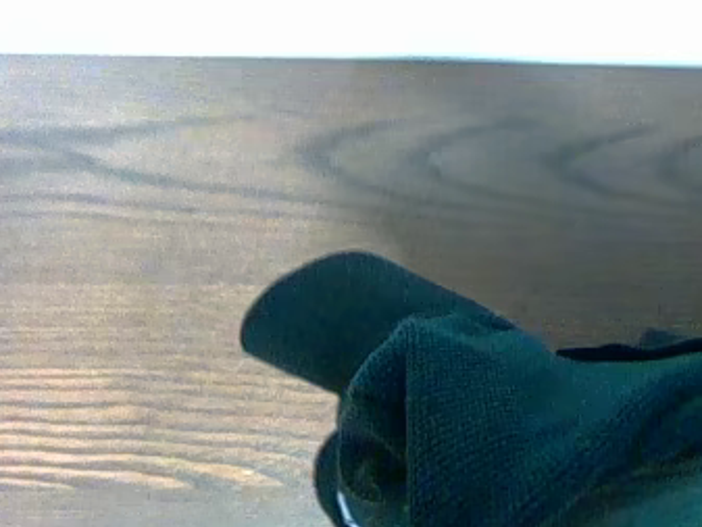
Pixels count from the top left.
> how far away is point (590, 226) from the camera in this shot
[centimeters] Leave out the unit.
51.3
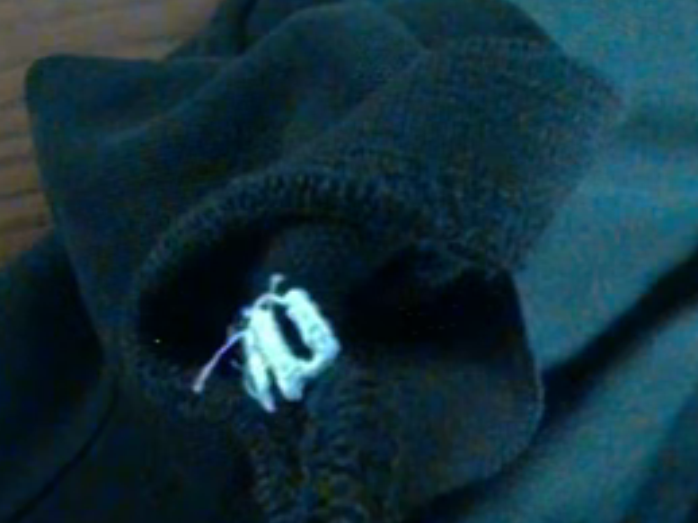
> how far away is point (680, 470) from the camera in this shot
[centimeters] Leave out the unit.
22.6
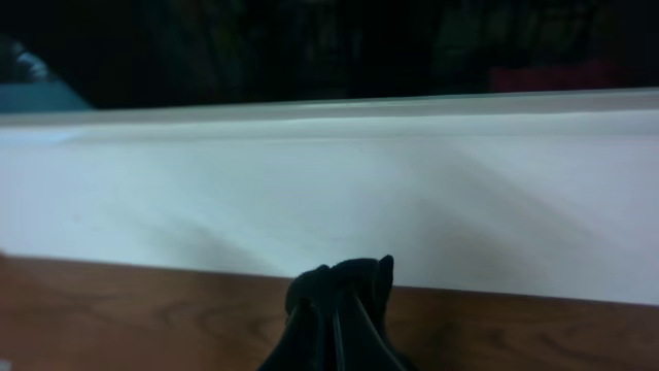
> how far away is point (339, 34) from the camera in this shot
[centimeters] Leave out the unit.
39.0
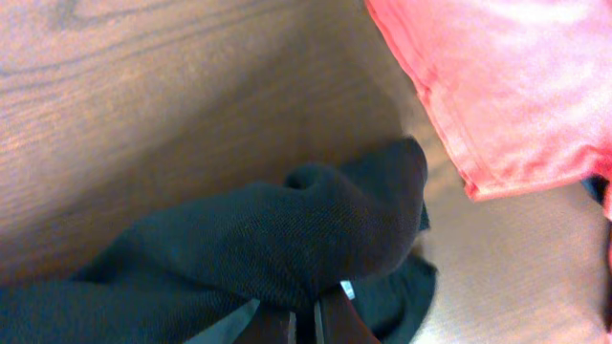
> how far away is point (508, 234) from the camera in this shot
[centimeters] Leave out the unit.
27.2
